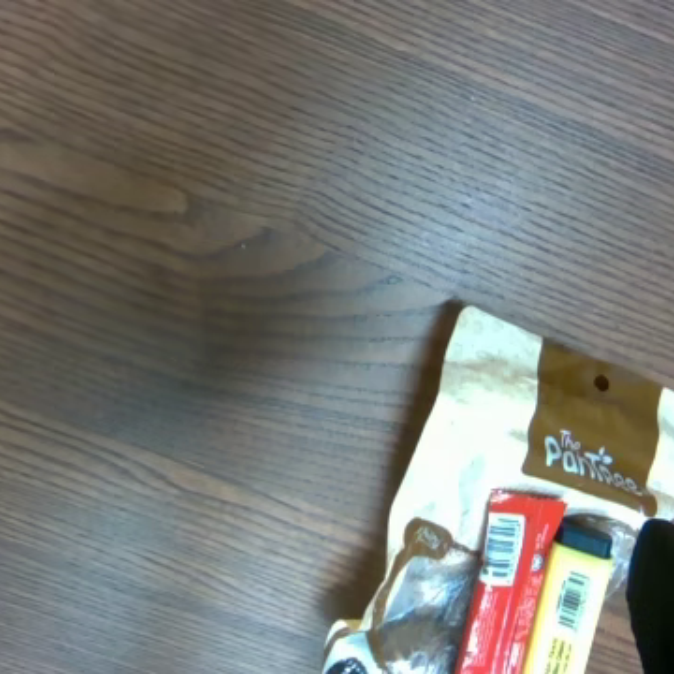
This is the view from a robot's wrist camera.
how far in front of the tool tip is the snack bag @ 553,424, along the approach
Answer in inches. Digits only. 5.8
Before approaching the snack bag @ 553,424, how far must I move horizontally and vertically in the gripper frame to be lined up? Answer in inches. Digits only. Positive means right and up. (+4.4, -3.0)
